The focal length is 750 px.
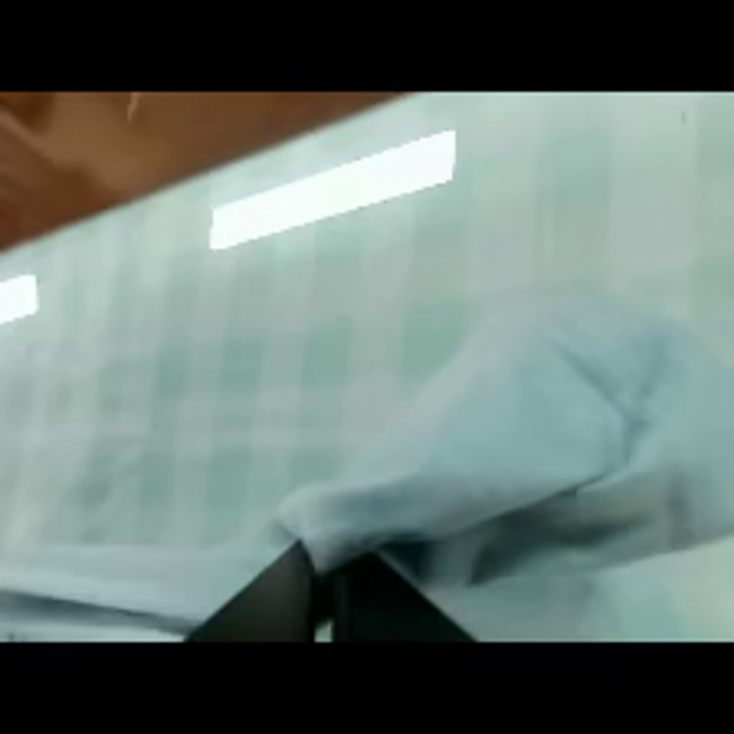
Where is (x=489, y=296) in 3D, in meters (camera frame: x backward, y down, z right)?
(-0.403, -0.060, 0.092)

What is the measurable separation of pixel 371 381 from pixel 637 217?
6.49 inches

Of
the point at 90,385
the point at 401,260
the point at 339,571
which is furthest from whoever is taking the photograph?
the point at 90,385

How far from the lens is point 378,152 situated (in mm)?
477

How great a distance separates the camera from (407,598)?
151mm

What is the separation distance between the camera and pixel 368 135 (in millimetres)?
486

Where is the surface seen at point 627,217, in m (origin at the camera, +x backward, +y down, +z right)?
(-0.363, -0.092, 0.149)

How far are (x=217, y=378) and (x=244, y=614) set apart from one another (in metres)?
0.401

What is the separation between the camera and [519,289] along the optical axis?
392mm

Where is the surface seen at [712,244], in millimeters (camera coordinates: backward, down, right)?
(-335, -73, 175)

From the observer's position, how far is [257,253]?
0.533 meters

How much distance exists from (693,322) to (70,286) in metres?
0.538

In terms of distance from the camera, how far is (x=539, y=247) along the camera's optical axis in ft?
1.282

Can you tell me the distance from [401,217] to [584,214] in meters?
0.114

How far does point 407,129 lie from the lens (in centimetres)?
46.5

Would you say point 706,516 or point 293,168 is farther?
point 293,168

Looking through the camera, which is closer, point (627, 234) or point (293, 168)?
point (627, 234)

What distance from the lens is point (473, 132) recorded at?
432 millimetres

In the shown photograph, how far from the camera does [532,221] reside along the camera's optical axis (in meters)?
0.396

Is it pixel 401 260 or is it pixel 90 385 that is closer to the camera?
pixel 401 260

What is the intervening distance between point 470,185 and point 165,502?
30.2cm

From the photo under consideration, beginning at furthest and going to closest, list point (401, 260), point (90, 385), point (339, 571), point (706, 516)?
point (90, 385) → point (401, 260) → point (706, 516) → point (339, 571)

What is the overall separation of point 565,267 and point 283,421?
0.646 feet
